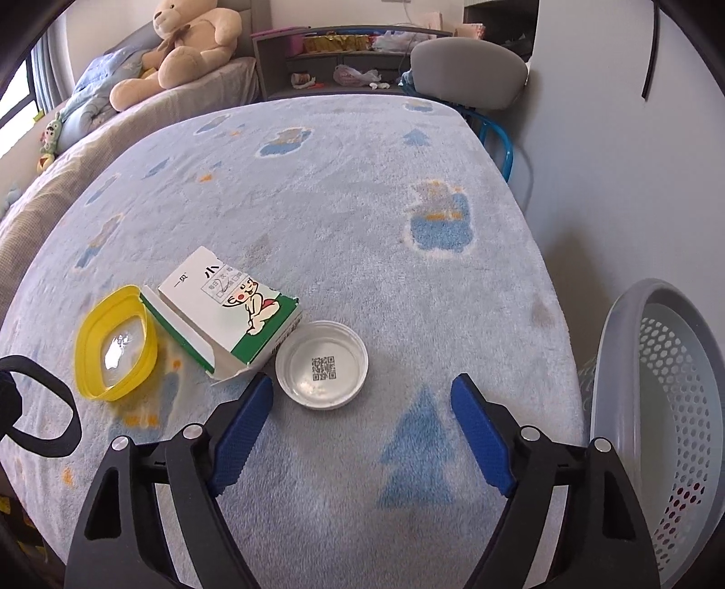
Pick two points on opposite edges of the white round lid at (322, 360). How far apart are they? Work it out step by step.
True size ≈ 4.0 cm
Opposite edges: (303, 405), (339, 323)
Size in pixels = √((339 − 303)² + (405 − 323)²) = 90 px
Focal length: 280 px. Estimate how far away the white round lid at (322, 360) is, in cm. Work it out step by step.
Depth = focal length × true size ÷ size in pixels = 280 × 4.0 ÷ 90 = 12.4 cm
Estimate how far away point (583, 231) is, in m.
0.444
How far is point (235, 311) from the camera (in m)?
0.111
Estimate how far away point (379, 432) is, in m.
0.109
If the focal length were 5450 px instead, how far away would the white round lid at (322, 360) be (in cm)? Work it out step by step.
Depth = focal length × true size ÷ size in pixels = 5450 × 4.0 ÷ 90 = 242.2 cm
